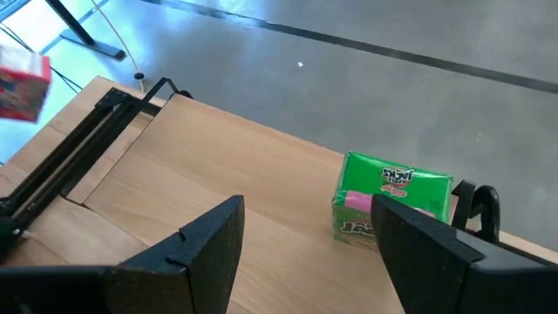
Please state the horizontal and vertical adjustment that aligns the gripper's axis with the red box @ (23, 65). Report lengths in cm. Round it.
Left: 28 centimeters / up: 4 centimeters.

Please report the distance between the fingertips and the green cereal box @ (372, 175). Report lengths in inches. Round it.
4 inches.

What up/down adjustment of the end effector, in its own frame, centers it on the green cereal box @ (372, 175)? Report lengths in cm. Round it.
Down: 2 centimeters.

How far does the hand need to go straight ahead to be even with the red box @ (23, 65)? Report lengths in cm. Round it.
21 centimeters.

